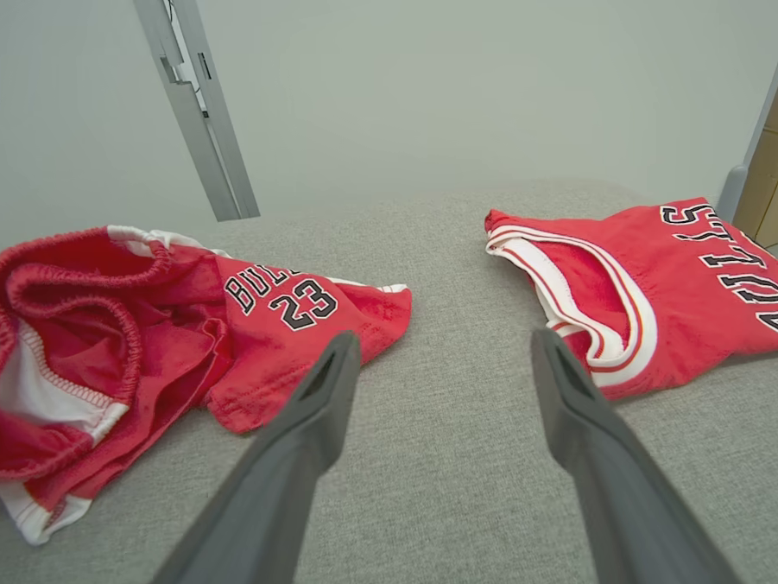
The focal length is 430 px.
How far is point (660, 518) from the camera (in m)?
0.061
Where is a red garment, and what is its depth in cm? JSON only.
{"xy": [147, 326], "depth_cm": 23.7}
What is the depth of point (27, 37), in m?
0.548
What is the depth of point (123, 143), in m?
0.647
